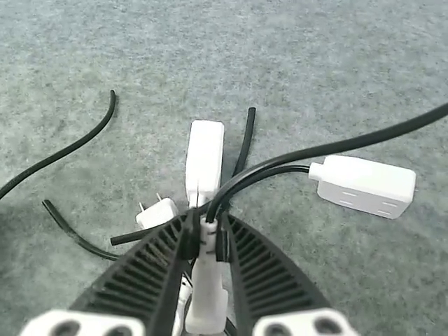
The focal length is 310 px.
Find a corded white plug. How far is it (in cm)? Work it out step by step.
Location: (361, 185)
Endpoints: (355, 208), (366, 159)
Size in the image = √((366 - 355)² + (208 - 159)²) = 50 px
Real size ≈ 3.1 cm
Depth = focal length × real size / size in the image = 310 × 3.1 / 50 = 19.2 cm
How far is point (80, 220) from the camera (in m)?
0.202
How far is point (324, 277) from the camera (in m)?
0.176
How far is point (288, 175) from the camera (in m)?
0.213
